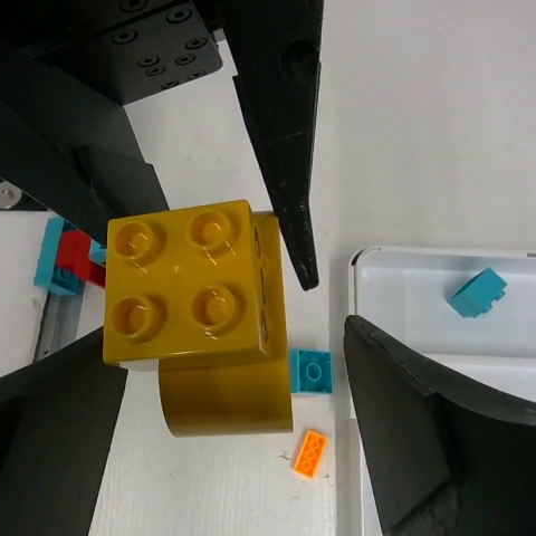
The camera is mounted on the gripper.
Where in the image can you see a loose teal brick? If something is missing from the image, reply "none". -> (x=309, y=370)
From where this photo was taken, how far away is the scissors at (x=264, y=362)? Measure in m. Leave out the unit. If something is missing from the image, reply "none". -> none
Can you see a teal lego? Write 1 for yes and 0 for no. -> 1
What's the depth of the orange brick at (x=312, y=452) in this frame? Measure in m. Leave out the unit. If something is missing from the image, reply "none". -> 0.335
